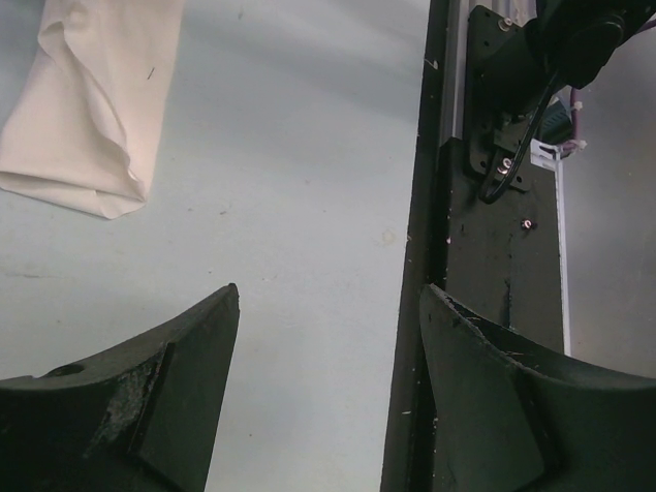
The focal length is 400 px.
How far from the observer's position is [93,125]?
24.6 centimetres

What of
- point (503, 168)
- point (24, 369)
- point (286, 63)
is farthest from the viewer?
point (503, 168)

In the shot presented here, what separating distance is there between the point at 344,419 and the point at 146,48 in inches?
11.03

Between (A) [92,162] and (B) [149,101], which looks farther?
(B) [149,101]

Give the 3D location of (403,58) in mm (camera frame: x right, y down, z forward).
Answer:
(68, -170, 364)

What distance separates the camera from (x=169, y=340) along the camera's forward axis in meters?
0.094

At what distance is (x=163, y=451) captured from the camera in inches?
3.38

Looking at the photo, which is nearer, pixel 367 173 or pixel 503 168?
pixel 367 173

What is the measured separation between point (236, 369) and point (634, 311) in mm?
371

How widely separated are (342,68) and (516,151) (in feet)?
0.542

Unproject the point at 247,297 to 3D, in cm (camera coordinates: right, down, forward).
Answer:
(-5.1, 3.2, 25.3)

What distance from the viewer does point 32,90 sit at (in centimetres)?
24.1

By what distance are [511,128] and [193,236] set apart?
0.962 ft

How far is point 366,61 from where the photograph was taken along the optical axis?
34.6cm

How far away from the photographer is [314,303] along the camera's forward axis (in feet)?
0.881

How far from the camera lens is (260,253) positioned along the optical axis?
26.4cm

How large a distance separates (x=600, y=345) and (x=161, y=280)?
35.9cm

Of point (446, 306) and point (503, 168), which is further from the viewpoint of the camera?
point (503, 168)

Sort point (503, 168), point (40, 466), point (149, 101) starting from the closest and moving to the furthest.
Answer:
point (40, 466) < point (149, 101) < point (503, 168)

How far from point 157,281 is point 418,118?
0.252 metres

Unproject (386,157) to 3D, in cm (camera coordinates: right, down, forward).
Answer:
(4.7, -7.1, 32.5)

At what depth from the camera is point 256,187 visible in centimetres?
27.7

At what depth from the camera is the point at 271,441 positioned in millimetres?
235
